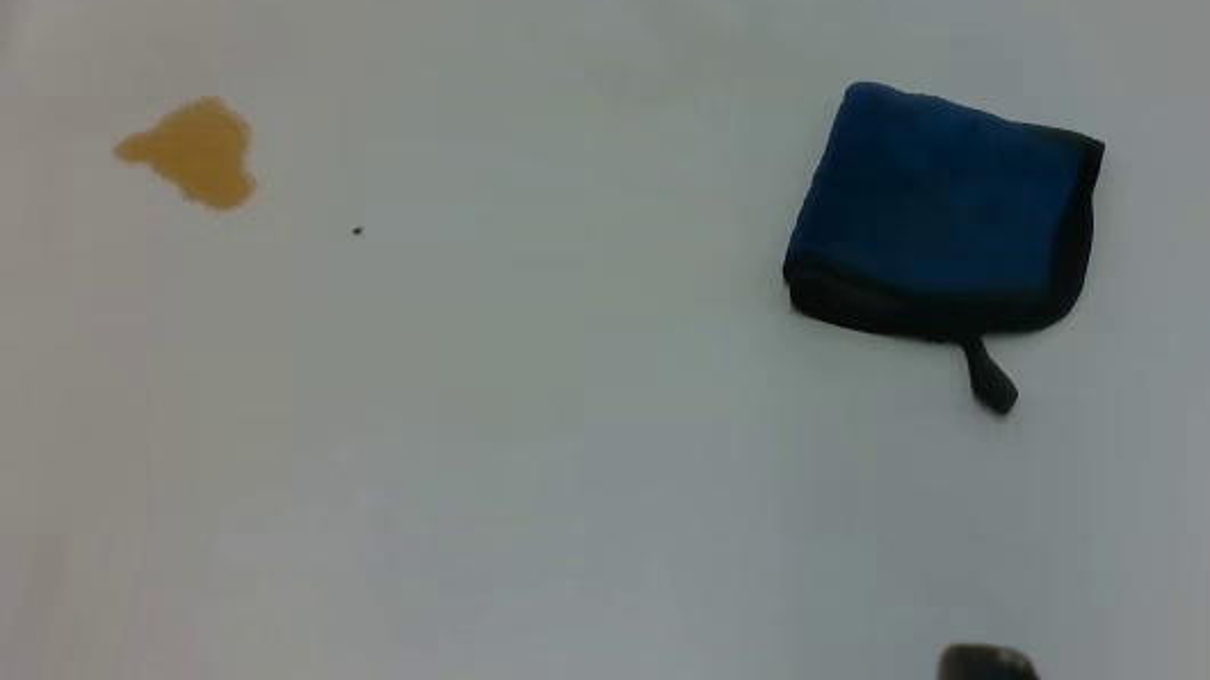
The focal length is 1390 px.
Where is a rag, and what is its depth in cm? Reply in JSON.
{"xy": [939, 238], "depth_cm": 56.2}
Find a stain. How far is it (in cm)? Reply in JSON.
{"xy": [195, 154], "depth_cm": 60.7}
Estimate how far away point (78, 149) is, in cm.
60.8
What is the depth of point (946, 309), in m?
0.551
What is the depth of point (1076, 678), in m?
0.485
